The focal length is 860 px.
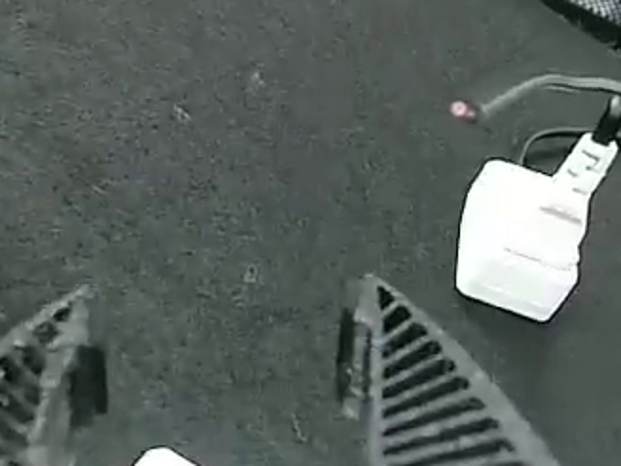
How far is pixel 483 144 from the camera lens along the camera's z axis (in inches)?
13.03

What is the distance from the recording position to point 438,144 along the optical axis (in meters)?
0.321

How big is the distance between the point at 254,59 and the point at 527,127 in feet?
0.365

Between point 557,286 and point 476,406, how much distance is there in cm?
15.8

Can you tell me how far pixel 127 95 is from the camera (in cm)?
27.7

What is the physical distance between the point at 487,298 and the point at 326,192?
0.059 m

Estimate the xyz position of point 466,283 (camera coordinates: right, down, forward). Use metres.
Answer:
(0.045, 0.015, 0.261)

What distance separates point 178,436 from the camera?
200 mm

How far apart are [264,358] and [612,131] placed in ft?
0.350

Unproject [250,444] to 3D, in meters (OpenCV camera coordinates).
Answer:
(-0.014, 0.050, 0.206)

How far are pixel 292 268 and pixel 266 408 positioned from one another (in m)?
0.049

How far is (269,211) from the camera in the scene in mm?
264

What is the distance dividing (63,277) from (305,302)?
6.8 centimetres

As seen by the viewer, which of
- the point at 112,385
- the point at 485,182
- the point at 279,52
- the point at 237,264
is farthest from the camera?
the point at 279,52

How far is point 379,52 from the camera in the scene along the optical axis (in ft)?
1.162

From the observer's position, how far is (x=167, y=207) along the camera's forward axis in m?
0.249

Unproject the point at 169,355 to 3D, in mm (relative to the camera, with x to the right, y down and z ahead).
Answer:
(-35, 31, 214)

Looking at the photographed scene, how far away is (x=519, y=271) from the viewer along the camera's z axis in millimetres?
253

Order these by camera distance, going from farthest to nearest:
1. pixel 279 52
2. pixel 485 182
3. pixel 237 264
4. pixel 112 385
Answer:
pixel 279 52 > pixel 485 182 > pixel 237 264 > pixel 112 385

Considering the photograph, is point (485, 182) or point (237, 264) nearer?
point (237, 264)

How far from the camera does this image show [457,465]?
0.096 metres

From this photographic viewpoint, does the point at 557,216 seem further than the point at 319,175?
No
